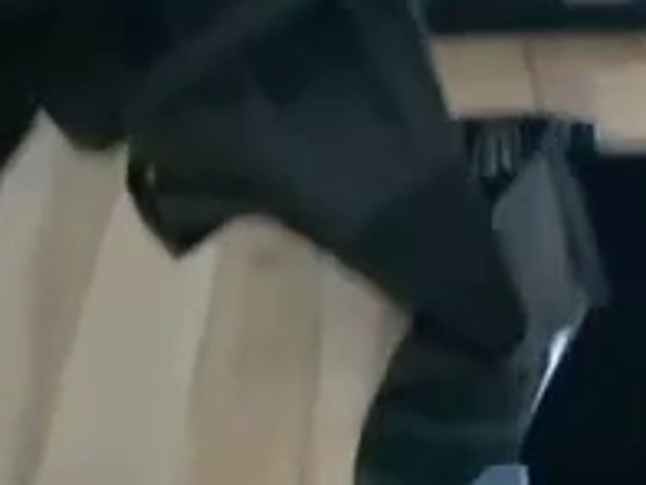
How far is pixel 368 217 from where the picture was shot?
19.9cm

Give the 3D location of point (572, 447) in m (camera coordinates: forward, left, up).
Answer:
(0.183, -0.044, -0.036)

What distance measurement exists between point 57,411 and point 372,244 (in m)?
0.212

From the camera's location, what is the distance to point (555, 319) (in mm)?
198

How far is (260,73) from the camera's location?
19.6cm

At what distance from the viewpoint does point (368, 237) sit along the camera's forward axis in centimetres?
19.9

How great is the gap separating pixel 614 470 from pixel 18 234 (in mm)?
337

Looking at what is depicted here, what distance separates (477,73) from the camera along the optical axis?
0.546 metres

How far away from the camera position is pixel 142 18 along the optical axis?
200 mm

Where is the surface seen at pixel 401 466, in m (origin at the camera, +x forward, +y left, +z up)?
(0.191, -0.014, -0.040)

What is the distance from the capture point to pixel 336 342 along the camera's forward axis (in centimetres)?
39.4

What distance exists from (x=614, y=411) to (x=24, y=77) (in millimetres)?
127

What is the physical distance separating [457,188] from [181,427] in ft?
0.639

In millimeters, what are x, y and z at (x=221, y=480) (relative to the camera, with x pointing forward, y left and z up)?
(347, 31, -75)

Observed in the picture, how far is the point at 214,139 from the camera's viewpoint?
7.72 inches

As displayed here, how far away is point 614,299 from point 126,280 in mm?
272

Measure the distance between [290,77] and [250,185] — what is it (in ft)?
0.071

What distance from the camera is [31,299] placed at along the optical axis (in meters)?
0.429
